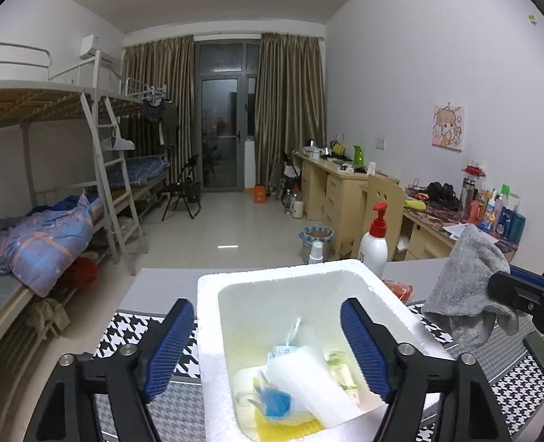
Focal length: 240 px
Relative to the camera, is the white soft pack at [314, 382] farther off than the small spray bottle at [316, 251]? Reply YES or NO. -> NO
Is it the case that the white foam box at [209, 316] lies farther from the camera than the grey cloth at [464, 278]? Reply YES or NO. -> YES
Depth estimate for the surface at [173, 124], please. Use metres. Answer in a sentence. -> The z-distance from the camera to the surface at [173, 124] is 3.136 metres.
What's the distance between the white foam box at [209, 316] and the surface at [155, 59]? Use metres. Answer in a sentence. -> The estimated distance from the surface at [155, 59] to the white foam box at [209, 316] is 4.220 metres.
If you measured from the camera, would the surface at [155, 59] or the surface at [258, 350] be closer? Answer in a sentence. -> Of the two, the surface at [155, 59] and the surface at [258, 350], the one nearest the camera is the surface at [258, 350].
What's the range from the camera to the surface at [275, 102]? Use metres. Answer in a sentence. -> From where the picture was taken, the surface at [275, 102] is about 3.383 metres away.
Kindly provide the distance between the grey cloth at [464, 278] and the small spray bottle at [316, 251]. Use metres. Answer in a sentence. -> Going straight from the grey cloth at [464, 278] to the small spray bottle at [316, 251] covers 0.258 metres.
